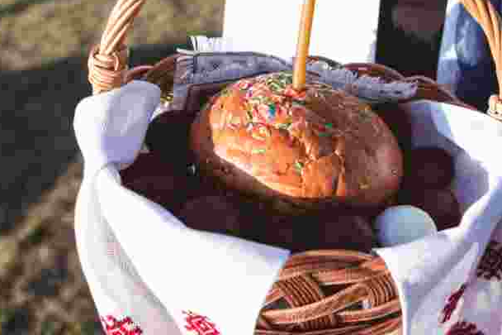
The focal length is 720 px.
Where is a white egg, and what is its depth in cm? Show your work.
Location: (403, 225)
Endpoints: (374, 229), (434, 222)
Apparent size = √((434 - 374)² + (229 - 222)²) = 60 px
Actual size ≈ 5.1 cm
Distance = focal length · actual size / apparent size = 720 · 5.1 / 60 = 61.2 cm
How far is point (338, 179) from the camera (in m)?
0.611
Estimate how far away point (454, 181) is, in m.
0.681
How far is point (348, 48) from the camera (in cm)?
87.3
